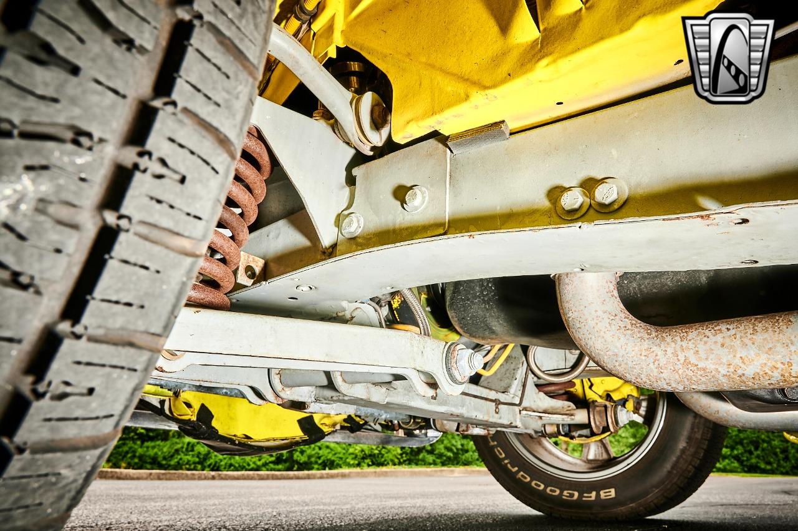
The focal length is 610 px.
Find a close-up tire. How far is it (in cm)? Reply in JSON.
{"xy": [605, 472], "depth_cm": 150.6}
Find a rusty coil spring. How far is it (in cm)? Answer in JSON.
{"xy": [235, 224], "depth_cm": 87.6}
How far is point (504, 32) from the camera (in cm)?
72.2
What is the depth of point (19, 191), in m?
0.494
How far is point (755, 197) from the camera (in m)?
0.646
